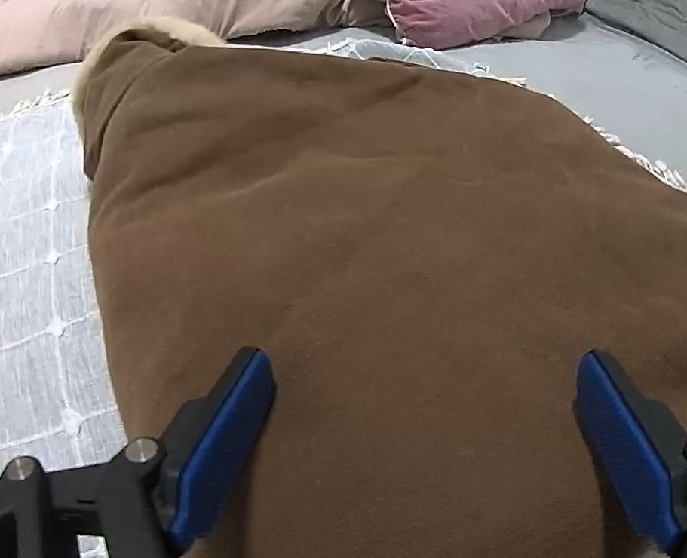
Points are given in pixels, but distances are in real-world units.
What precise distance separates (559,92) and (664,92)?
0.326 m

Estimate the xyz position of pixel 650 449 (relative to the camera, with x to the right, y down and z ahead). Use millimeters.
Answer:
(55, 34, 68)

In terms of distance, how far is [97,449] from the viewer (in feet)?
0.659

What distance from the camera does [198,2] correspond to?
2.003 feet

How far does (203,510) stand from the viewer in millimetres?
75

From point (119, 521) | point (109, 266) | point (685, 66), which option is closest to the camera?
point (119, 521)

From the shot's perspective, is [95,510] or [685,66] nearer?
[95,510]

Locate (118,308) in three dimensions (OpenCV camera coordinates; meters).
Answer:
(-0.092, 0.013, 0.171)

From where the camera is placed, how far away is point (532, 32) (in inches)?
31.95

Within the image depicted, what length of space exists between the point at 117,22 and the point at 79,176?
404mm

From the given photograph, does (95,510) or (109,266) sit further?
(109,266)

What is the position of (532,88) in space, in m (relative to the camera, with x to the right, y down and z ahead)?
(0.270, -0.278, 0.593)

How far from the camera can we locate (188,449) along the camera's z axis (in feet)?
0.265

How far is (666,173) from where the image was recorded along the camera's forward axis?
434mm

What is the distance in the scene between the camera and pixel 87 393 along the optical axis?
22.2cm

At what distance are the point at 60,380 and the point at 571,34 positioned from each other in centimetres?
117.7

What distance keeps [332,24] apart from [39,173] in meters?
0.570

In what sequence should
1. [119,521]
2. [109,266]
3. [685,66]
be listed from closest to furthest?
1. [119,521]
2. [109,266]
3. [685,66]

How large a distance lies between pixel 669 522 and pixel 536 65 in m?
0.795

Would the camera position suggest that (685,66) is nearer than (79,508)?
No

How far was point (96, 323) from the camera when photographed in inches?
10.11

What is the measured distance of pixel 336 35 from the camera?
0.713 m

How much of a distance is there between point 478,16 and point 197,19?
1.571 feet
